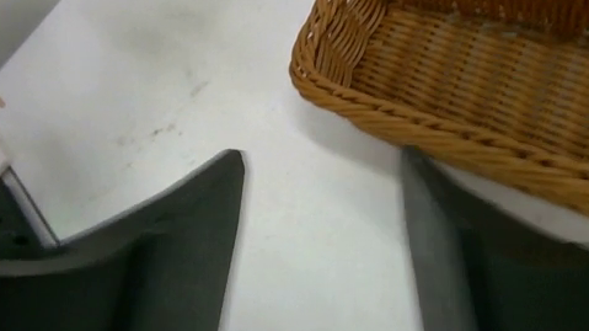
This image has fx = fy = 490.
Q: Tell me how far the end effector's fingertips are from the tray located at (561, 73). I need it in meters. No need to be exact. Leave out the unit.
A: 0.19
